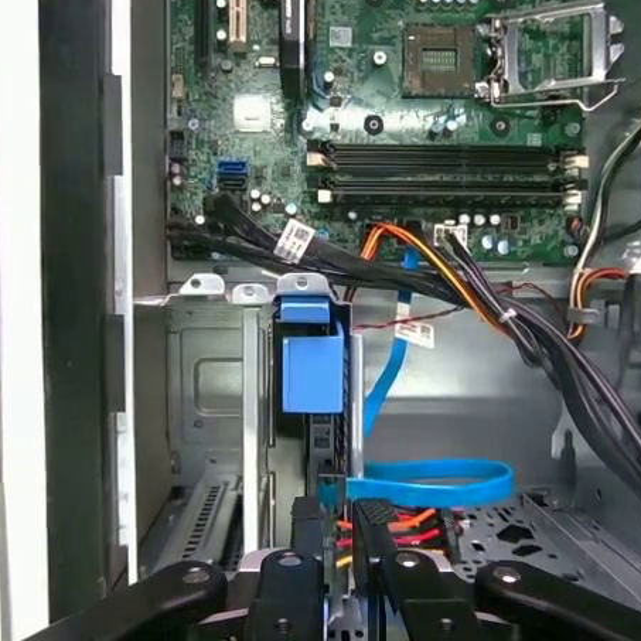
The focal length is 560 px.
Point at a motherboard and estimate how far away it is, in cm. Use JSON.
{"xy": [333, 85], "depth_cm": 32.8}
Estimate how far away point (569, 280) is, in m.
0.341
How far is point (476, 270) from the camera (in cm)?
28.5
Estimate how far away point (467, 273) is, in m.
0.285
